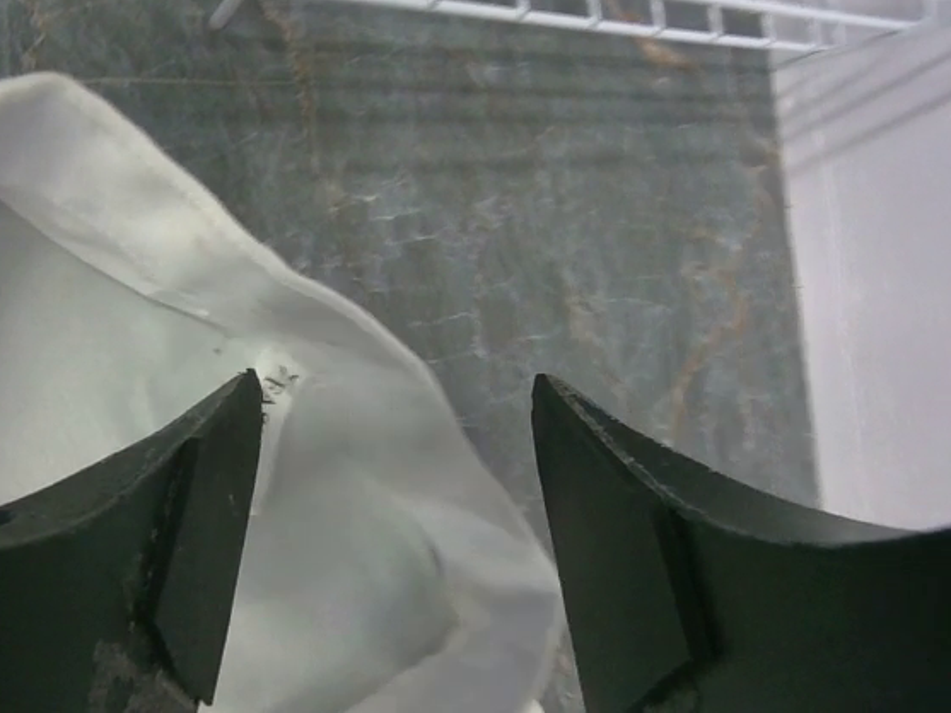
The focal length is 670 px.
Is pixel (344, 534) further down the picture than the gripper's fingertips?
yes
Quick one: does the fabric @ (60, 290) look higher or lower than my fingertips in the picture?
higher
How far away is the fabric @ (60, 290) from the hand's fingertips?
about 7.8 centimetres
